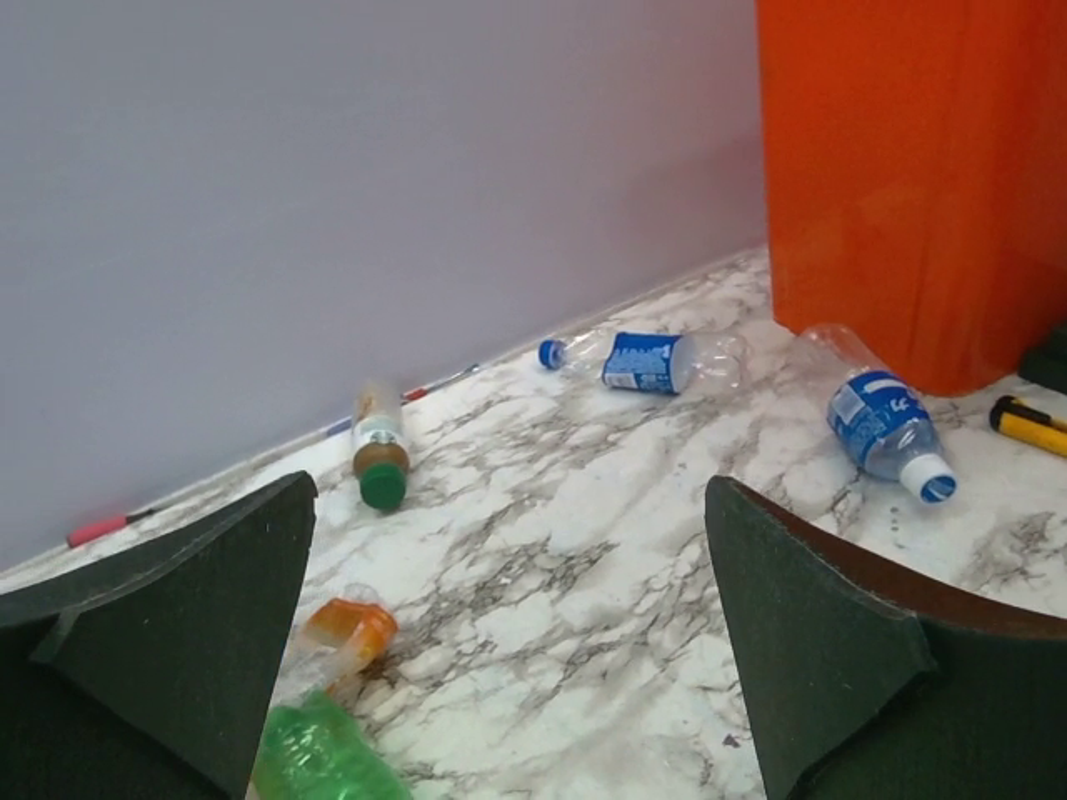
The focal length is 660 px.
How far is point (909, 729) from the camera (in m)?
0.07
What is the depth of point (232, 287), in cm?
63.8
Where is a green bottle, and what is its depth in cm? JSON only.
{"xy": [317, 757], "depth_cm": 34.8}
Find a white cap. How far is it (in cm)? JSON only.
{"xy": [927, 475], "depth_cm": 45.1}
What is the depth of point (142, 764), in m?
0.08
